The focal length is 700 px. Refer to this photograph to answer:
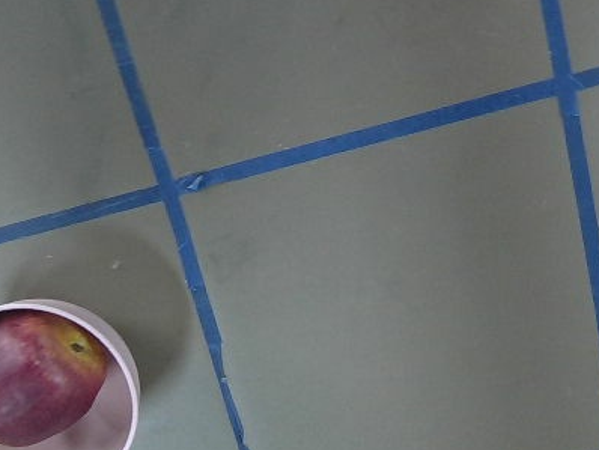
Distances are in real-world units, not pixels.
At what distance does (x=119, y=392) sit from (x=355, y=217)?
180mm

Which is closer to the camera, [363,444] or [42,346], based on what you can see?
[42,346]

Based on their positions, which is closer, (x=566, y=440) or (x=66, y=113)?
(x=66, y=113)

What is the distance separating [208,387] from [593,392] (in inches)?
9.51

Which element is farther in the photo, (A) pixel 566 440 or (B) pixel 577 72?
(A) pixel 566 440

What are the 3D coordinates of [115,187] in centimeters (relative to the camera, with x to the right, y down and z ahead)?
(-11.0, -2.2, 41.6)

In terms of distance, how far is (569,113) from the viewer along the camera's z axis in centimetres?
40.0

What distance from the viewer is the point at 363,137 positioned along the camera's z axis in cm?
40.5

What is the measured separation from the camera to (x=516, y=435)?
1.452ft

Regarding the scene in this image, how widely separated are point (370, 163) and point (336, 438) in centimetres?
17.8

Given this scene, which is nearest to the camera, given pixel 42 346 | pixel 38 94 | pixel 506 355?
pixel 42 346

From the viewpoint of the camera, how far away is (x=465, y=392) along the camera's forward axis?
0.437 meters

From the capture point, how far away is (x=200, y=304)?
1.410ft

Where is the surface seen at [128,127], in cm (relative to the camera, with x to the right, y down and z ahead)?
(-10.0, -5.7, 40.8)

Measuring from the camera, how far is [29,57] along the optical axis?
0.401 meters

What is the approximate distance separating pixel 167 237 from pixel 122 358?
7.9 centimetres

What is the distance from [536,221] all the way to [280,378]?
182mm

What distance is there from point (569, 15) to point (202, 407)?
0.317m

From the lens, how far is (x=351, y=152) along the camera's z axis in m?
0.407

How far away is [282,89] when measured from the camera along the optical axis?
40.1 centimetres

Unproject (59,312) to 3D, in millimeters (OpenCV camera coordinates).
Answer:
(-131, 48, 377)

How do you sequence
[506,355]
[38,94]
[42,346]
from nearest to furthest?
[42,346], [38,94], [506,355]

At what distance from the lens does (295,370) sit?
0.436 meters
